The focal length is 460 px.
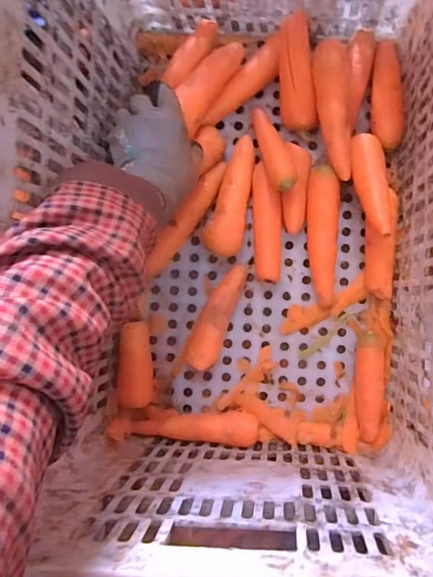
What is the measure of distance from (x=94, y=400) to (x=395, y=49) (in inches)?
20.07

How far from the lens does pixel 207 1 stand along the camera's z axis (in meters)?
0.503

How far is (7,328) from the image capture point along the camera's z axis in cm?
24.3

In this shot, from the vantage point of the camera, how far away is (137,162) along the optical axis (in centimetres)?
41.8

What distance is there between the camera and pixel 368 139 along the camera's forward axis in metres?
0.490

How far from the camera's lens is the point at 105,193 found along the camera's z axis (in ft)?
1.145

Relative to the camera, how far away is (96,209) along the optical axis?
336mm

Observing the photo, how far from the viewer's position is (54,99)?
0.392 m

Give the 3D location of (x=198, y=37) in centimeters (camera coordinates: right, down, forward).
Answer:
(-1.6, -28.4, 53.2)

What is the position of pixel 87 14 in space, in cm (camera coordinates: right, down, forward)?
(-11.3, -24.7, 44.1)

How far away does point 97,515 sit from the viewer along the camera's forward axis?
370 millimetres

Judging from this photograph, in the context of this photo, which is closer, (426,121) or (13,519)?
(13,519)

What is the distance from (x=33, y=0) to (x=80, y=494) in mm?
384

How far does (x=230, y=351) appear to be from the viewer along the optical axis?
1.819ft

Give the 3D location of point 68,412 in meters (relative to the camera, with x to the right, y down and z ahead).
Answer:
(-0.080, 0.069, 0.272)

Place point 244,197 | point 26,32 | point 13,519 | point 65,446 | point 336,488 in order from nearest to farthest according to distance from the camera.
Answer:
point 13,519 → point 65,446 → point 26,32 → point 336,488 → point 244,197

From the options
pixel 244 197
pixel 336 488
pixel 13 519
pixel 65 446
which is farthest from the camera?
pixel 244 197

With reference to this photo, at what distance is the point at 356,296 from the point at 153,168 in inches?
10.48

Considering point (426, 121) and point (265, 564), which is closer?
point (265, 564)

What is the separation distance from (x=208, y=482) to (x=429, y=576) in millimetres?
202

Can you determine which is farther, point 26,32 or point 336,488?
point 336,488

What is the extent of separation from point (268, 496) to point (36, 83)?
14.76 inches

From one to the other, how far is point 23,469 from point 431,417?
30.7 cm
